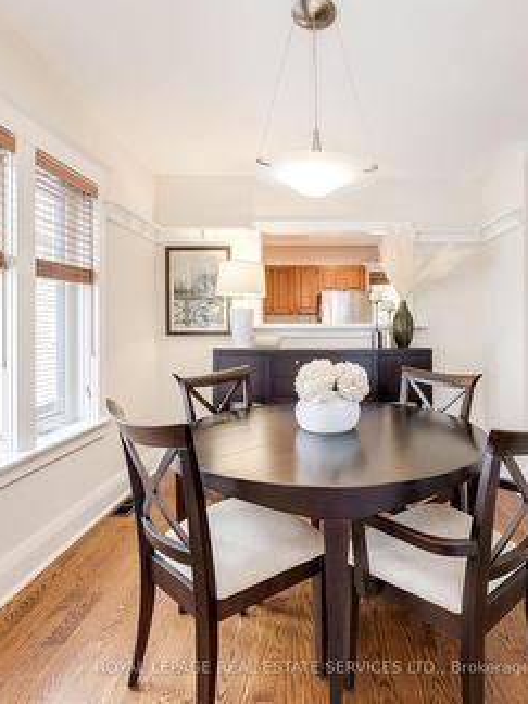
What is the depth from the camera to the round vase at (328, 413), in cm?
175.2
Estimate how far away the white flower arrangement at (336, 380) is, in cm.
173.6
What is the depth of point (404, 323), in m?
3.500
